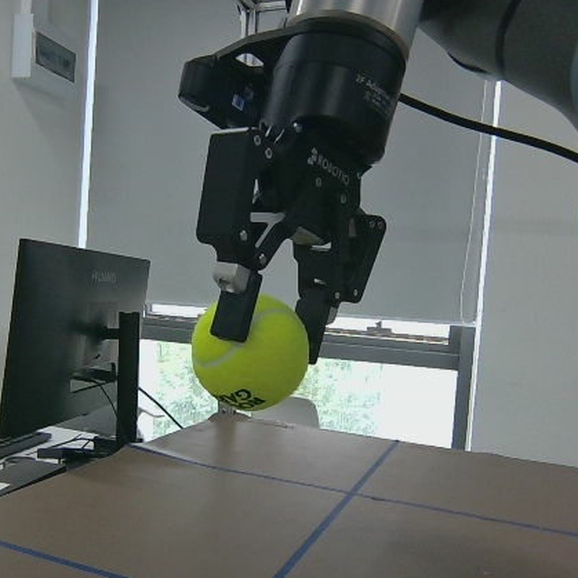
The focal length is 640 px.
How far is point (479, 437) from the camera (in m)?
2.31
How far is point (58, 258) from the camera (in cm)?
105.7
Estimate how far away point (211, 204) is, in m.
0.31
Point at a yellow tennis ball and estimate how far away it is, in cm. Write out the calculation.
Location: (254, 374)
Endpoints: (193, 366), (306, 342)
Size in the image = √((306 − 193)² + (366 − 342)²) = 116 px
Real size ≈ 6.3 cm
Depth = focal length × real size ÷ size in the image = 640 × 6.3 ÷ 116 = 34.8 cm
